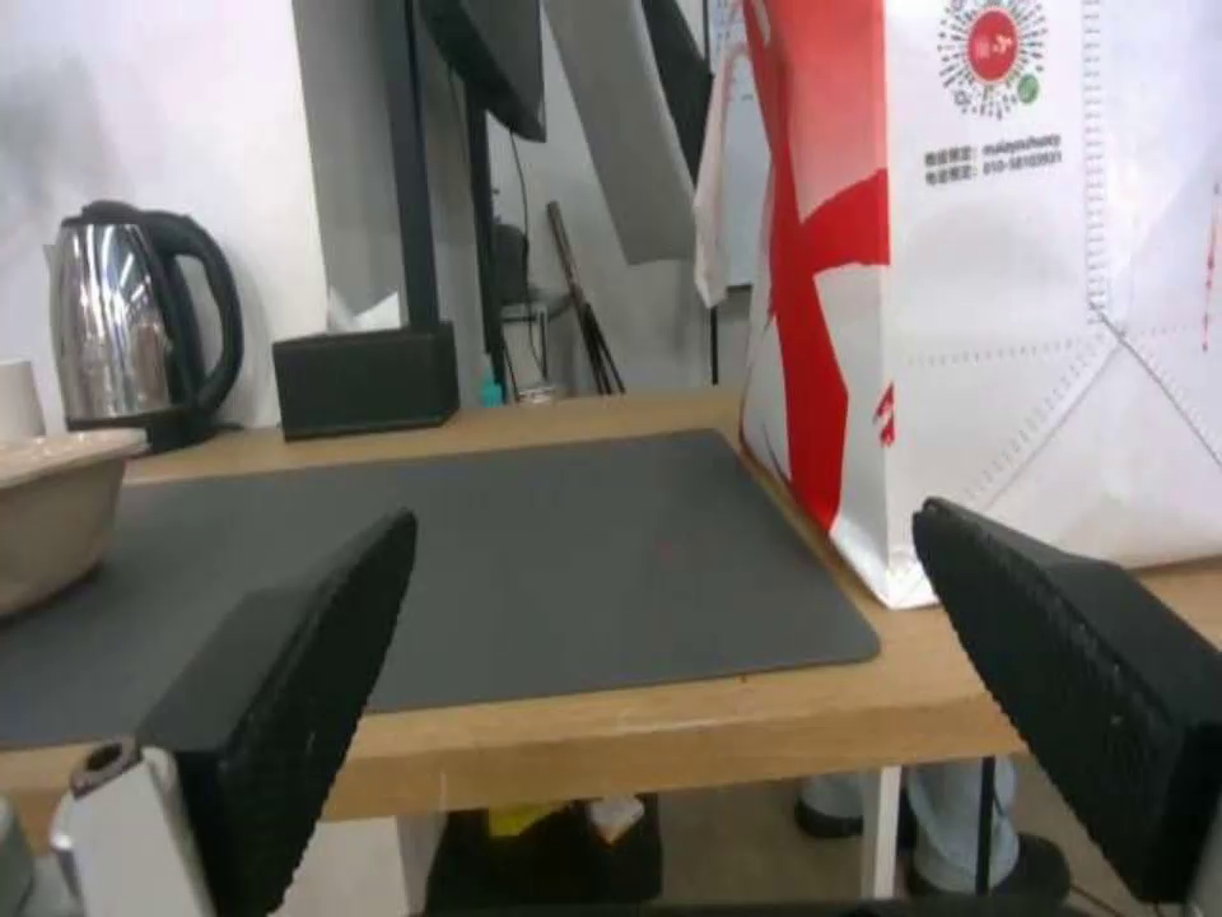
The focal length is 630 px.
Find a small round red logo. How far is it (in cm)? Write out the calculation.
Location: (992, 42)
Edge pixels: (969, 37), (1017, 53)
Size in pixels = sqrt((1017 - 969)^2 + (53 - 37)^2) = 51 px
Actual size: about 2.3 cm
Distance = focal length * actual size / size in pixels = 630 * 2.3 / 51 = 28.4 cm
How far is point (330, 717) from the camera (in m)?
0.088
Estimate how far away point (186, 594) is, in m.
0.404
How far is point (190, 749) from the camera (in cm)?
6.6
